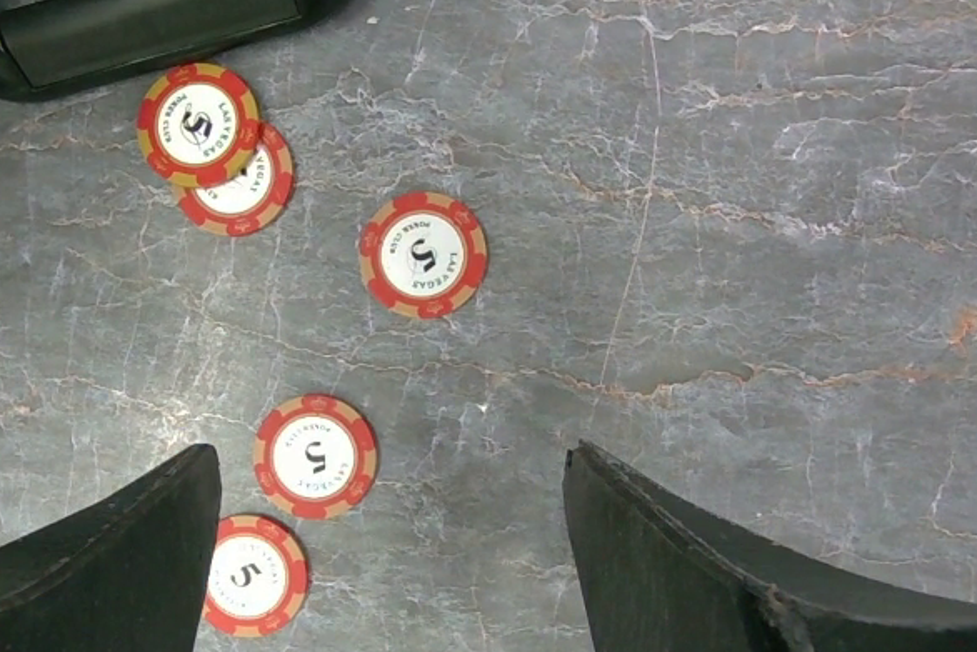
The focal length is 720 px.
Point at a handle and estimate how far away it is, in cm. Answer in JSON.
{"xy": [149, 22], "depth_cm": 21.5}
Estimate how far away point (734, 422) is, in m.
0.223
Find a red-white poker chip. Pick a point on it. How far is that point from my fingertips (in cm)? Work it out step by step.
Where the fingertips would meet: at (390, 457), depth ≈ 15.0 cm
Red-white poker chip: at (424, 255), depth ≈ 22.7 cm
Forward = object depth − fingertip depth = 22.7 − 15.0 = 7.7 cm
Right of the fingertips ≈ 1.0 cm
Down from the fingertips ≈ -5.4 cm
Distance = √(forward² + right² + down²) = √(7.7² + 1.0² + (-5.4)²) = 9.5 cm
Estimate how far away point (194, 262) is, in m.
0.235
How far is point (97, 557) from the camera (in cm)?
8.9
